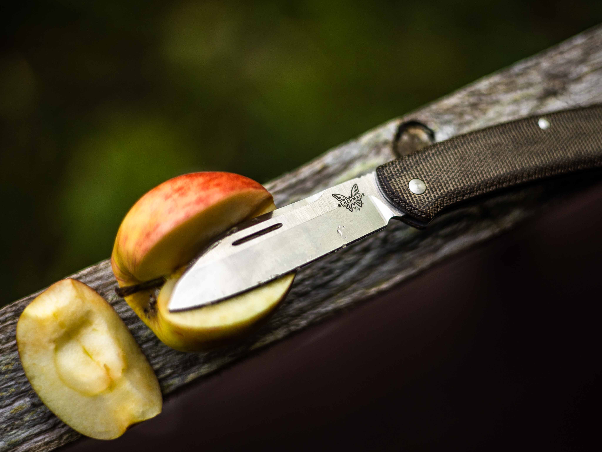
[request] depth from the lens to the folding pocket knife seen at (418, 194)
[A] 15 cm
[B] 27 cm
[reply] A
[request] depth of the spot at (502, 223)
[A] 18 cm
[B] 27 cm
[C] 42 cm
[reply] A
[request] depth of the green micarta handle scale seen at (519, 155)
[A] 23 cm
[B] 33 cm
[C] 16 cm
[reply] C
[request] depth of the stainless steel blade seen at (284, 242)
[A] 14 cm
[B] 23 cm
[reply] A
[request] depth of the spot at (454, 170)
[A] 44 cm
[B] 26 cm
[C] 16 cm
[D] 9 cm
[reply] C
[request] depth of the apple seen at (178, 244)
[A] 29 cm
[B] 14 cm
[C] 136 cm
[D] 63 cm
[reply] B
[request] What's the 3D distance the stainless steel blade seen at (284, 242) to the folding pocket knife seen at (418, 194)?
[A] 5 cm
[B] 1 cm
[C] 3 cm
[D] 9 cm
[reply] A
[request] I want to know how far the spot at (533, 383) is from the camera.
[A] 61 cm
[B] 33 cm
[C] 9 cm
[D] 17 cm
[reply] D
